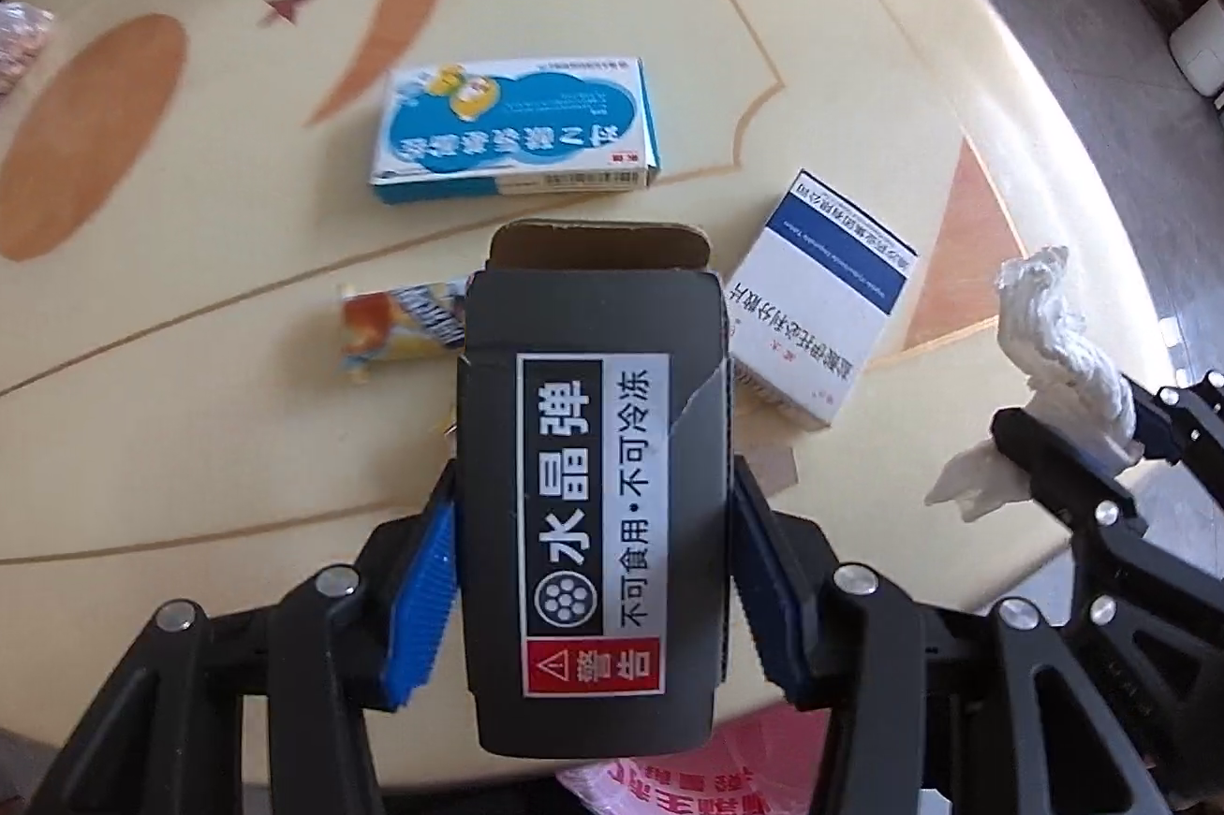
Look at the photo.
Which lateral direction should the plastic bag at 1080,394 be displaced in so that it is horizontally centred in the frame, the camera remaining stationary?
Answer:
Left
The black box at 597,340 stays put; if you carried the plastic bag at 1080,394 there, would you move it right or left across the image?
Answer:
Left
Is the blue cartoon medicine box at 497,124 to the right of the plastic bag at 1080,394 or to the left of it, in the image?
Answer:
Left
If the fingers spread to 0.077 meters, is the black box at 597,340 narrow enough for them?
Answer:
Yes
